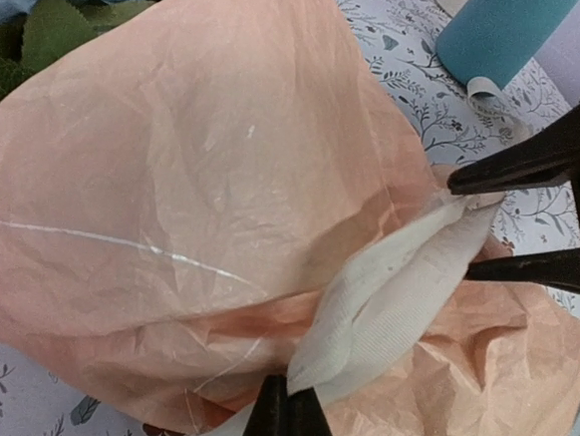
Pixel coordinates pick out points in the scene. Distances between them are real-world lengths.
From pixel x=411, y=71 to pixel x=459, y=385 it is 296 mm.
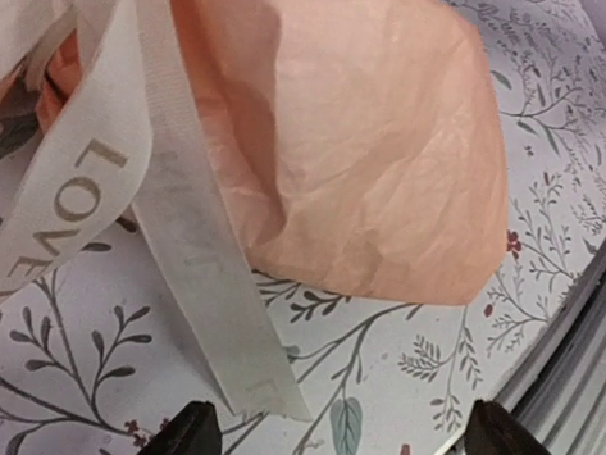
From pixel x=123, y=118 to pixel x=515, y=144 it is 261 mm.
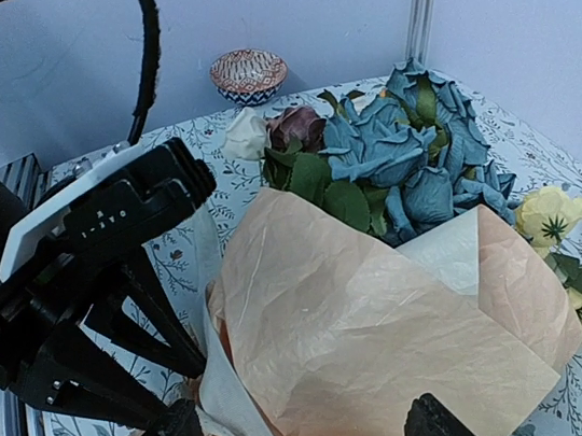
From pixel x=115, y=349 to pixel x=489, y=200 it is 291 mm.
